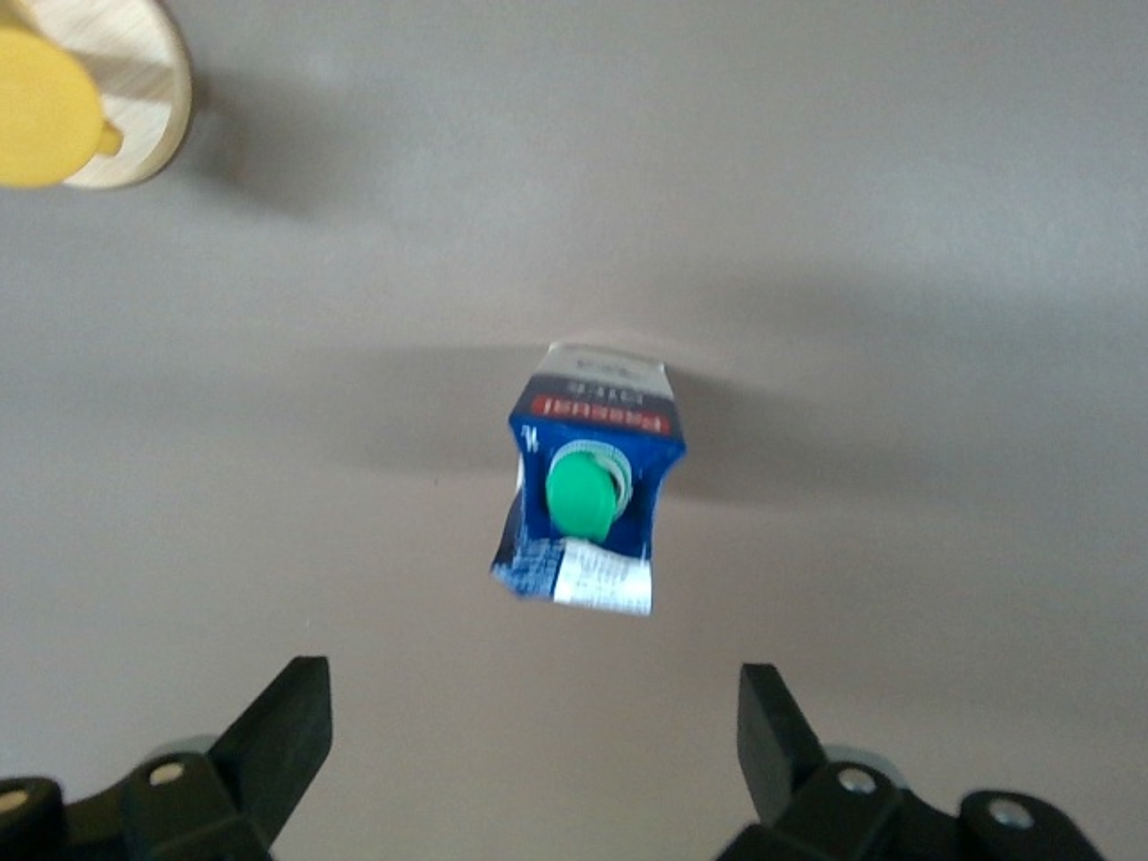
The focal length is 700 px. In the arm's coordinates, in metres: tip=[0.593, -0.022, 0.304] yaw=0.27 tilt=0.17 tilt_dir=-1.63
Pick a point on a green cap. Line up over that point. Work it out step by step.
Green cap: pixel (582, 497)
Going straight down, the gripper lands at: (566, 536)
Error right in the image ≈ 0.006 m
Error up in the image ≈ 0.017 m
Image right, in the arm's axes = (cos(yaw), sin(yaw)) = (cos(0.27), sin(0.27)) = (0.964, 0.267)
Image up, in the arm's axes = (-sin(yaw), cos(yaw)) = (-0.267, 0.964)
Move = error right × image right + error up × image up = 0.006 × (0.964, 0.267) + 0.017 × (-0.267, 0.964) = (0.001, 0.018) m
Goal = tip + move = (0.593, -0.022) + (0.001, 0.018) = (0.594, -0.004) m
Distance to move = √(0.001² + 0.018²) = 0.018 m
Lined up already (within 0.02 m)? 0.018 < 0.02, so yes
